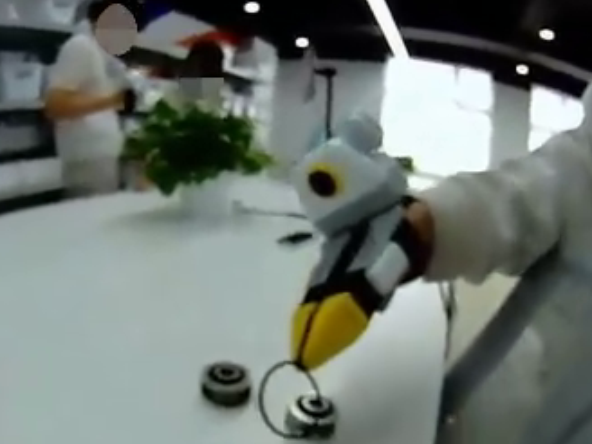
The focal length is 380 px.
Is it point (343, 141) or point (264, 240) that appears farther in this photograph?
point (264, 240)

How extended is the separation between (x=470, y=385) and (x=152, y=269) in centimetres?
47.5

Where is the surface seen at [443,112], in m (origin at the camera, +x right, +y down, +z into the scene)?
(2.141, -1.627, 5.107)

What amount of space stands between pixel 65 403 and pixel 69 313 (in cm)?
17.9

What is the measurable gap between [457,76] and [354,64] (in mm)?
1518

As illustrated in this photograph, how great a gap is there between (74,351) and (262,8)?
16.986 ft

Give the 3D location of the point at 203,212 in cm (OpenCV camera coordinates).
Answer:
(-23.1, -2.8, 94.9)

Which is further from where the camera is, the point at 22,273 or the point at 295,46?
the point at 295,46

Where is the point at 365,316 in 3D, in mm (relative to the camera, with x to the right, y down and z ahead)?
(43, 55, 225)

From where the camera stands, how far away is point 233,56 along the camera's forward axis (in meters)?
4.228

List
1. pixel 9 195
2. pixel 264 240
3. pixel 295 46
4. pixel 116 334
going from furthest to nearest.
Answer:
pixel 295 46 > pixel 9 195 > pixel 264 240 > pixel 116 334

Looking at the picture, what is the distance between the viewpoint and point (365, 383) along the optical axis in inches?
13.32

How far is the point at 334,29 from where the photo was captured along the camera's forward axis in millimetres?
4752

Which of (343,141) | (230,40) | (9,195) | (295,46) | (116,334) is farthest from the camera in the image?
(295,46)

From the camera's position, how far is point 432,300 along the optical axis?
1.922ft

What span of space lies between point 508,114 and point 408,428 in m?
5.699

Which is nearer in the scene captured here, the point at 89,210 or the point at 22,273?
the point at 22,273

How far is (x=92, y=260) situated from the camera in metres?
0.580

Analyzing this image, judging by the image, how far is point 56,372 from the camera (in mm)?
274

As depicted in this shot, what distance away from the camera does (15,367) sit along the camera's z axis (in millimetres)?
267

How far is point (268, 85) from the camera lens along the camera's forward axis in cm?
488.7

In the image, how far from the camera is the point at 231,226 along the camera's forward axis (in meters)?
0.913

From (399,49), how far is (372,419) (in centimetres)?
531.1
